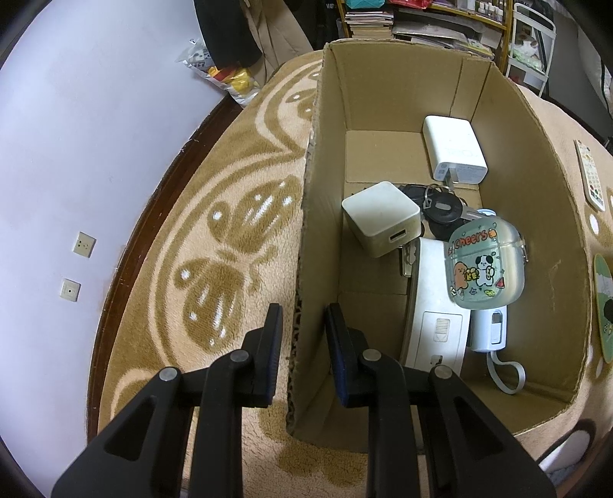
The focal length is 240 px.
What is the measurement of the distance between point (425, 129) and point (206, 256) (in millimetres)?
266

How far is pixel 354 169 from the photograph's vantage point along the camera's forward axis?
0.211 meters

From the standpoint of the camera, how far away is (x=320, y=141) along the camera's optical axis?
10.6 centimetres

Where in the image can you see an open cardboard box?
[552,214]

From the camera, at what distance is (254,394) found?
0.064 metres

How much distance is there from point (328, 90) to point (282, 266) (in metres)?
0.149

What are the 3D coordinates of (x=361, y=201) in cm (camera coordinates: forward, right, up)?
(17.3, 4.4, 3.7)

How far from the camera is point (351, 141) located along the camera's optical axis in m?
0.221

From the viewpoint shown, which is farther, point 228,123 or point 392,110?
point 228,123

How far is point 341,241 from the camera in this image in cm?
18.7

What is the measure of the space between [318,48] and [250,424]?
1184 millimetres

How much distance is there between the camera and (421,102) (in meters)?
0.170

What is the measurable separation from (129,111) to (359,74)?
0.944 meters

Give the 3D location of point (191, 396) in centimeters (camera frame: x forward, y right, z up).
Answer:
(6.2, -3.7, -4.9)

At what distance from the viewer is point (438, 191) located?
0.169 meters

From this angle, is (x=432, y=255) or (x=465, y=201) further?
(x=465, y=201)

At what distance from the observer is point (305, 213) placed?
0.294ft

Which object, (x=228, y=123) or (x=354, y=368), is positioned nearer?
(x=354, y=368)
